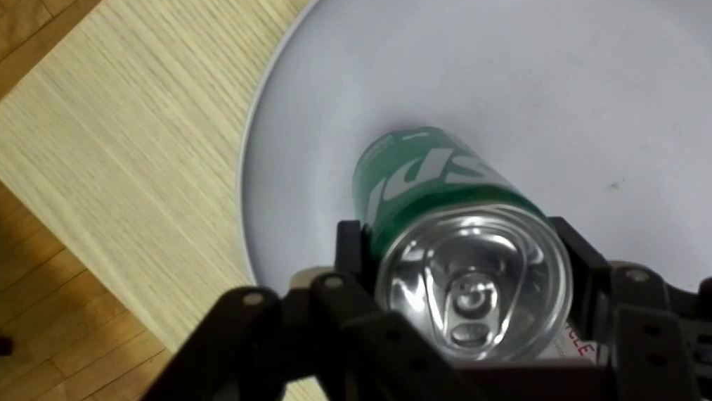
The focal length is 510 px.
**Question:** In terms of distance from the camera, does the spot at pixel (125, 377) exceed the round grey plate seen at (571, 86)? True or false?
**Answer:** true

**Question:** So which is further, the spot at pixel (72, 181) or the spot at pixel (462, 154)? Tell me briefly.
**Answer:** The spot at pixel (72, 181) is further.

**Question:** Relative to the camera, is the spot at pixel (237, 124) nearer than the spot at pixel (10, 41)? True or false?
**Answer:** true

**Question:** Which has the larger distance to the camera, the spot at pixel (441, 276) or the spot at pixel (315, 250)? Tell me briefly.
**Answer:** The farther one is the spot at pixel (315, 250).

**Question:** In three-dimensional space, how far apart are the spot at pixel (462, 154) and the spot at pixel (125, 377)? Tell me briefly.
**Answer:** Looks like 117.4 centimeters.

